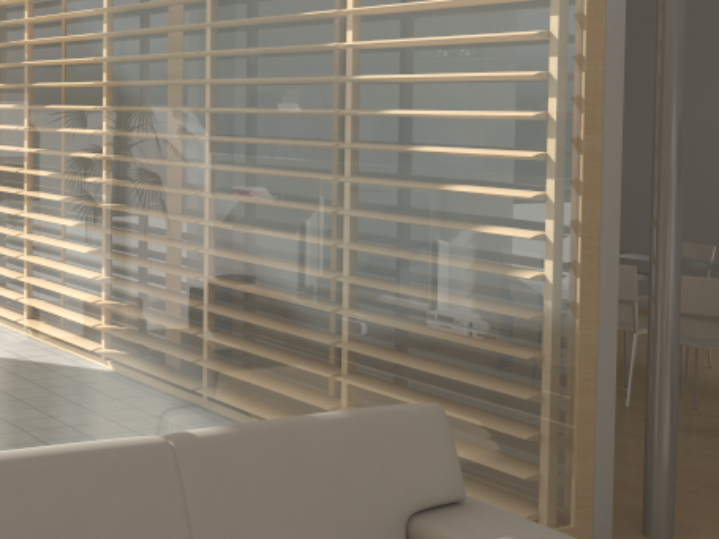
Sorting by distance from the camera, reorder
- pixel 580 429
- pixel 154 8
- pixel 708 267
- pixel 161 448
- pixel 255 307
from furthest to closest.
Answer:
pixel 708 267 > pixel 580 429 > pixel 255 307 > pixel 154 8 > pixel 161 448

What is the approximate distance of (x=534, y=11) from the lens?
5.13m

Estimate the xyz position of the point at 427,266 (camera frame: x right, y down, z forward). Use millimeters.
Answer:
(237, -13, 4971)

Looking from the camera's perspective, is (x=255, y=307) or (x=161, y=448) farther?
(x=255, y=307)

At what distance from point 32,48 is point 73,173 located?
0.40 metres

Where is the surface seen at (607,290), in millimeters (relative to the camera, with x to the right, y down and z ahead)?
(947, 75, 5469)

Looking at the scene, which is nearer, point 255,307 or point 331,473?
point 331,473

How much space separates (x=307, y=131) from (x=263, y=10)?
0.43 meters

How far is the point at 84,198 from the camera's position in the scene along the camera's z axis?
13.8 ft

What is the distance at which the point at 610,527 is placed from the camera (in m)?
5.60

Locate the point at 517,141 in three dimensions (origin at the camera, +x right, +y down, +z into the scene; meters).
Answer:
(0.57, -0.47, 5.15)

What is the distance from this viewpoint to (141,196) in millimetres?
4312

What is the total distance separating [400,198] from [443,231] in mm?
226

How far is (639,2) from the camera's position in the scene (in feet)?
39.3

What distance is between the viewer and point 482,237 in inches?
201

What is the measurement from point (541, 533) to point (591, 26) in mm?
2248

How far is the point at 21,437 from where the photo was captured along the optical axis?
4174 mm

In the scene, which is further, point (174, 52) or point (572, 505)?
point (572, 505)

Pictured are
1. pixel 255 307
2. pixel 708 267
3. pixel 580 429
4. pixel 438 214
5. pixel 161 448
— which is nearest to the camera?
pixel 161 448

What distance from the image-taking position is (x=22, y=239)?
4.11 metres

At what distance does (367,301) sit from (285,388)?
1.39 ft

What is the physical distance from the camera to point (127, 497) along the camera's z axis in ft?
11.3

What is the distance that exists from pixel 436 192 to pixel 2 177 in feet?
5.26
